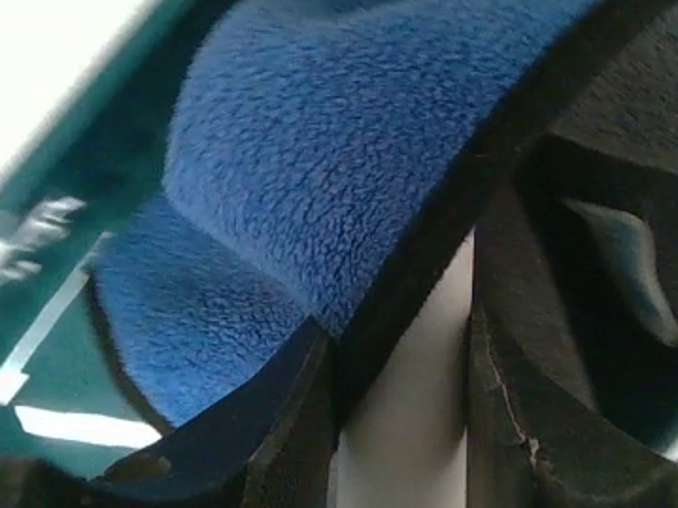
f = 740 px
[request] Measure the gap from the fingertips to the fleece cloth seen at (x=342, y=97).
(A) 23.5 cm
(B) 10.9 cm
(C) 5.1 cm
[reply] C
